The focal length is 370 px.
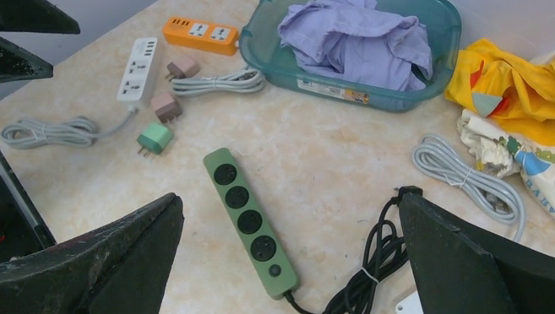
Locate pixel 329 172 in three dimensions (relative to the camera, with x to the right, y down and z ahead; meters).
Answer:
(0.086, 0.025, 0.590)

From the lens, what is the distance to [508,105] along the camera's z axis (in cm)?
52.2

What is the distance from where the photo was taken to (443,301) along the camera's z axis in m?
0.103

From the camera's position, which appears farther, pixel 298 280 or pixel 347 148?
pixel 347 148

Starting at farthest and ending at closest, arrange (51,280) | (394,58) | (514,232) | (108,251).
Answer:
(394,58) > (514,232) > (108,251) > (51,280)

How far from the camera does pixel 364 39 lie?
1.975ft

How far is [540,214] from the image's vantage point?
510 mm

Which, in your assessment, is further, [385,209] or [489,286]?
[385,209]

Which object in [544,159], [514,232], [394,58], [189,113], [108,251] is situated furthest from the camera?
[189,113]

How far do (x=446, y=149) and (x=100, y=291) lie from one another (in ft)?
1.774

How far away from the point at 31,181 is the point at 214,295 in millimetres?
396

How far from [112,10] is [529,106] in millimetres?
854

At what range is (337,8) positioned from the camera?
2.025ft

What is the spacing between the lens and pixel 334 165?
595 millimetres

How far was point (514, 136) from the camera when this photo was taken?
0.489m

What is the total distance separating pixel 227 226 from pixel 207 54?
1.207 ft

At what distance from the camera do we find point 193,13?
81.5 cm

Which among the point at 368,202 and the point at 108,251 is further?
the point at 368,202

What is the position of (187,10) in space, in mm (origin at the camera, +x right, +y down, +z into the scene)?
(-201, -328, 822)

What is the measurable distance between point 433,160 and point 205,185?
1.210ft

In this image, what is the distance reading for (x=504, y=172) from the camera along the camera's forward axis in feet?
1.641

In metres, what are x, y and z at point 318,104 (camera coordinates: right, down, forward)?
(0.074, -0.095, 0.654)

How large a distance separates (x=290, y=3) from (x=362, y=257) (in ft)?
1.598
